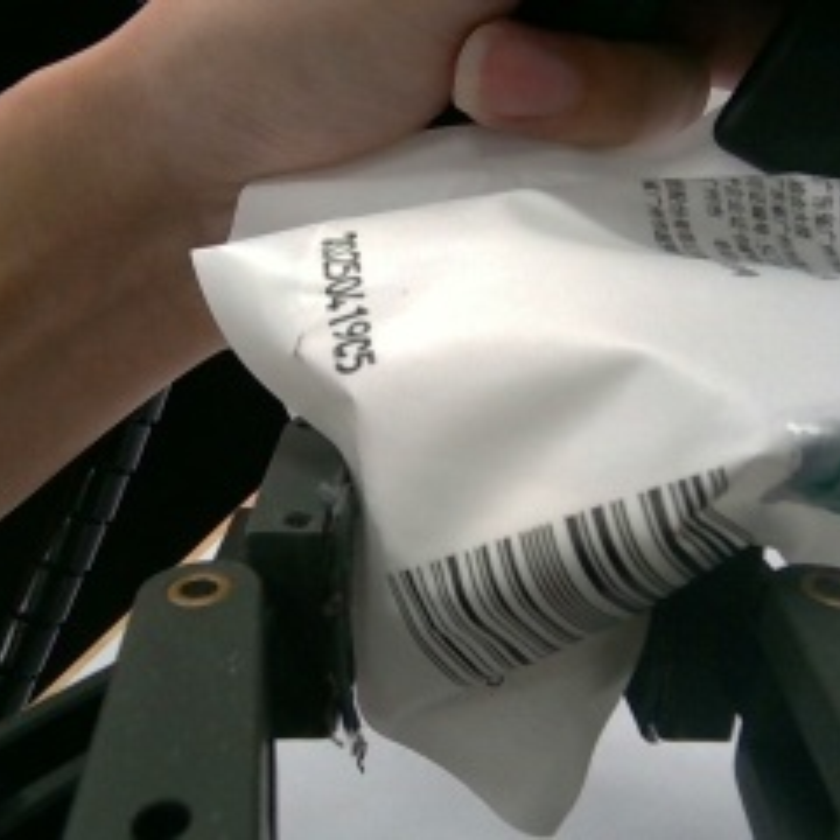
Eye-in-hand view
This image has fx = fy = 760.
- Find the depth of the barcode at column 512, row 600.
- I'd say 75 mm.
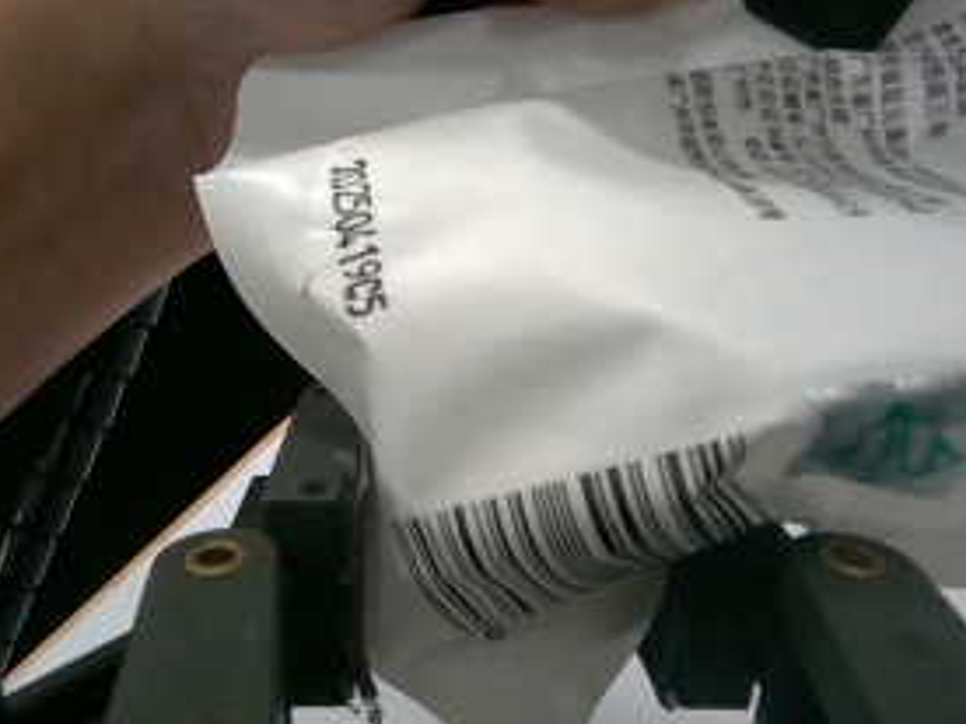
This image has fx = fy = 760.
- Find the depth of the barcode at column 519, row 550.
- I'd say 74 mm.
